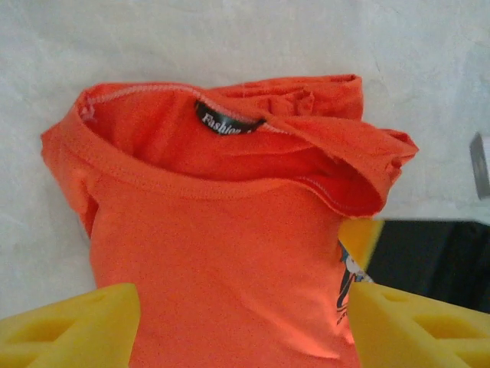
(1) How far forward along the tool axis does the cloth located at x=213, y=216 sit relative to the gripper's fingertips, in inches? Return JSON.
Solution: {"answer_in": 4.0}
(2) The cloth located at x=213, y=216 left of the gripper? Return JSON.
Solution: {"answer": true}
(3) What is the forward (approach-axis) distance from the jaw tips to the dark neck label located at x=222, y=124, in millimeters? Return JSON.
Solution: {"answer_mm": 117}
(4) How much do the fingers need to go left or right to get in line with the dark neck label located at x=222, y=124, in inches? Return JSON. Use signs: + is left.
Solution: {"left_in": 0.5}
